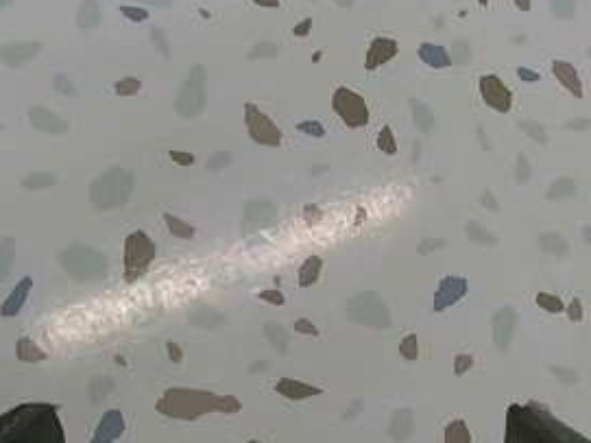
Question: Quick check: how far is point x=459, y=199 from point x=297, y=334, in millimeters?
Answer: 95

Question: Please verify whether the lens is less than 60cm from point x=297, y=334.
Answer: yes

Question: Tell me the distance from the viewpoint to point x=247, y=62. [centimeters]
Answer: 35.8

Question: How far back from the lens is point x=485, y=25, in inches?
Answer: 15.5

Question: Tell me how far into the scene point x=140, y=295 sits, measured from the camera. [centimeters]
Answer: 32.1

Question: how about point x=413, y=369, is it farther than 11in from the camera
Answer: yes

